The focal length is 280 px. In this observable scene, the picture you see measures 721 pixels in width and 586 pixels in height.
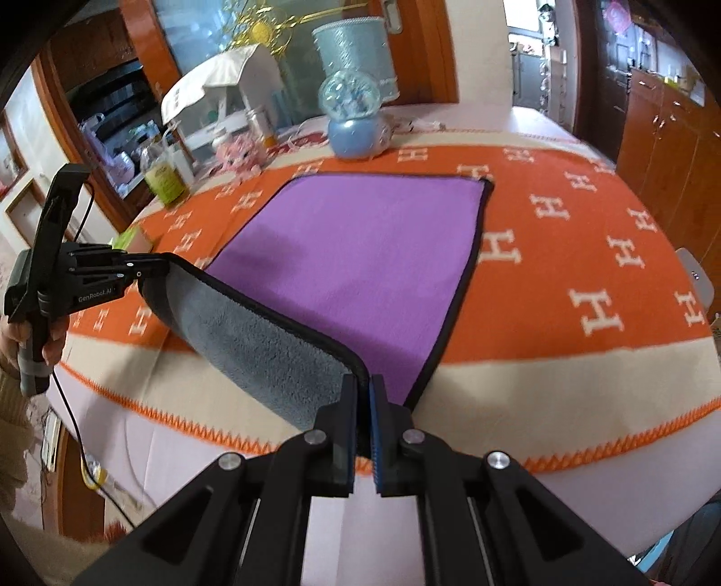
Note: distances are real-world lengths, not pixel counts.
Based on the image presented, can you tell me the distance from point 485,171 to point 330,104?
0.254 m

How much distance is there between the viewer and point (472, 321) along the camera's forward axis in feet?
0.650

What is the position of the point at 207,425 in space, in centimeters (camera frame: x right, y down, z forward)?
(-12.9, 9.7, 19.0)

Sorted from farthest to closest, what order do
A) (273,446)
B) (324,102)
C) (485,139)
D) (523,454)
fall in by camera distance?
(485,139), (324,102), (273,446), (523,454)

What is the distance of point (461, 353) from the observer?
0.610ft

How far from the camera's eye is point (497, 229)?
0.814ft

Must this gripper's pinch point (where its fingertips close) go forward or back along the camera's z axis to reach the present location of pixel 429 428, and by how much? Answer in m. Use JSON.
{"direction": "forward", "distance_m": 0.032}

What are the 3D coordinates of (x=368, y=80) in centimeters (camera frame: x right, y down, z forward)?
(1.0, -33.7, 30.2)

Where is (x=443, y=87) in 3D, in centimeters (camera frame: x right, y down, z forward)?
(21.6, -58.5, 52.7)

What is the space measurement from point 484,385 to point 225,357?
0.173 m

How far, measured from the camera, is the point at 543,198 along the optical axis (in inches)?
10.44

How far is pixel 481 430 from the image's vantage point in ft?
0.500

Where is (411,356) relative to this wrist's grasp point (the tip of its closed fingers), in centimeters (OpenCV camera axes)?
(3.4, -0.4, 6.0)

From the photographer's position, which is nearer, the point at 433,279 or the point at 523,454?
the point at 523,454

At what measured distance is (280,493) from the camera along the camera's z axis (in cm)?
5.2

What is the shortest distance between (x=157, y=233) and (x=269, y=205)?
31.1cm

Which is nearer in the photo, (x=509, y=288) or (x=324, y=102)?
(x=509, y=288)

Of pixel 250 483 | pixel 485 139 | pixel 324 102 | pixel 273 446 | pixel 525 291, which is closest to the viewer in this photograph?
pixel 250 483

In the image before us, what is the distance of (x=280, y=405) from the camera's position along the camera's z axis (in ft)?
0.468

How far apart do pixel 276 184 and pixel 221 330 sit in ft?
1.068

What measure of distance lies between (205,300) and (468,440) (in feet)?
0.687

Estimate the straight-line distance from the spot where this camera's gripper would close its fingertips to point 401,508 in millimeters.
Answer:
88

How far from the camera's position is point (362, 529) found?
13.1 centimetres

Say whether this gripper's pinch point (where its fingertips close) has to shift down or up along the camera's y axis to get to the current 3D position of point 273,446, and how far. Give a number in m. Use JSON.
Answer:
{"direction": "down", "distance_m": 0.061}

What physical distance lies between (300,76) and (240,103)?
0.211 meters

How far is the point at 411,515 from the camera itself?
0.432ft

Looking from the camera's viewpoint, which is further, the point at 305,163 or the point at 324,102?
the point at 305,163
